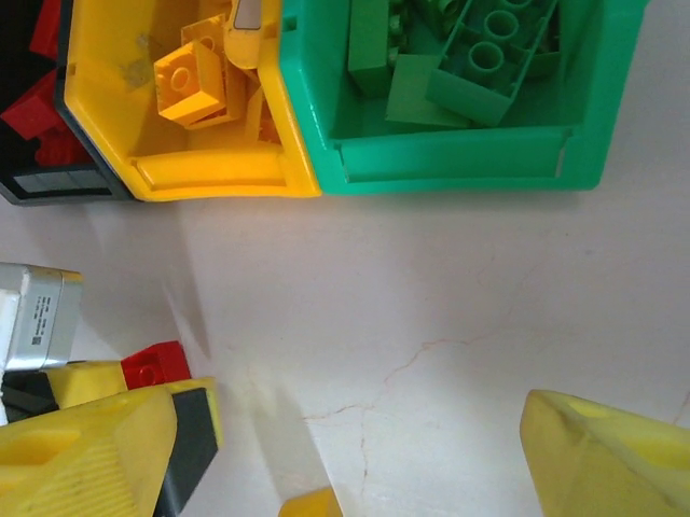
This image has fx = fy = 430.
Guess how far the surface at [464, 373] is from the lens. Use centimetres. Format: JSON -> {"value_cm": 20.9}
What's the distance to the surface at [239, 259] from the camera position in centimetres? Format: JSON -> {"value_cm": 26.1}
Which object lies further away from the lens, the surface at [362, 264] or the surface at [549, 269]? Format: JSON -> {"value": "surface at [362, 264]"}
